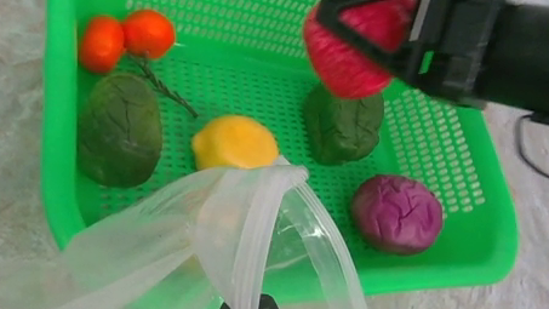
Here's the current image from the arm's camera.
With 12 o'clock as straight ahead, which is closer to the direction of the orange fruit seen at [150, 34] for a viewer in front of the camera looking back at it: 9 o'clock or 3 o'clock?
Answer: 3 o'clock
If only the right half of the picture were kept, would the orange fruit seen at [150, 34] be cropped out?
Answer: Yes
